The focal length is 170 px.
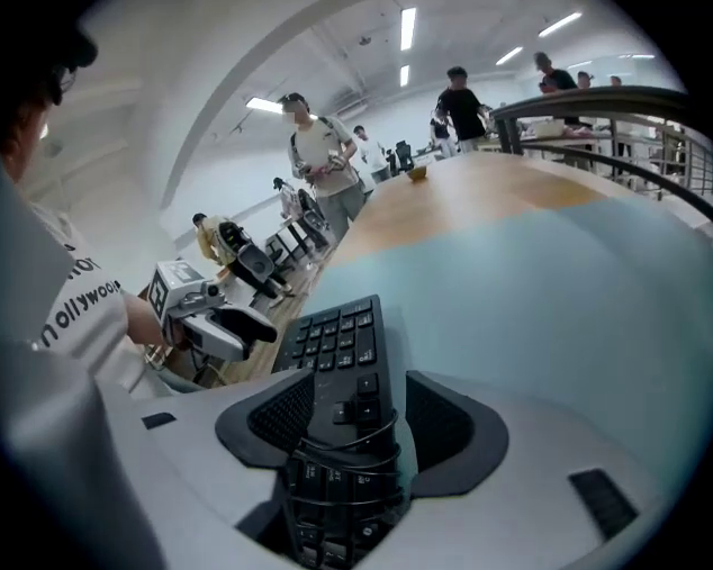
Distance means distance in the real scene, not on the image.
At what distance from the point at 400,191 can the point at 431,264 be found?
1.881 ft

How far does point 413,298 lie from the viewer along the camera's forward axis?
0.20 meters

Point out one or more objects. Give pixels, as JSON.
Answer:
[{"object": "thin cable", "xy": [348, 445]}]

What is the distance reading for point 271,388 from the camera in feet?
0.22

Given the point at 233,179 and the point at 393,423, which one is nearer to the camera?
the point at 393,423

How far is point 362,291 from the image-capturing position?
10.05 inches

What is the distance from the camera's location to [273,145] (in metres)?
3.41

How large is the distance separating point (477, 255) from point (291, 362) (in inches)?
9.90

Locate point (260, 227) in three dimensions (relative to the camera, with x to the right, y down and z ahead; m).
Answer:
(-1.960, -1.174, 3.104)

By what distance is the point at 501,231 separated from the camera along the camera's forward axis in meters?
0.21

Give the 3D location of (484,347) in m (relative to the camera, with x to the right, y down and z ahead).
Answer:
(0.108, 0.053, 0.118)

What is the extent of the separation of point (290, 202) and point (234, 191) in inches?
70.72

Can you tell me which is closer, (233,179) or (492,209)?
(492,209)

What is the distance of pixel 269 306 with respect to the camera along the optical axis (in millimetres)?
2277

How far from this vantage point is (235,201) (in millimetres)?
2727

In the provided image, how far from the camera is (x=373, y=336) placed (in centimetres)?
14.9

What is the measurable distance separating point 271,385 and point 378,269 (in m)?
0.24

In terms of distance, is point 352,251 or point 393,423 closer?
point 393,423
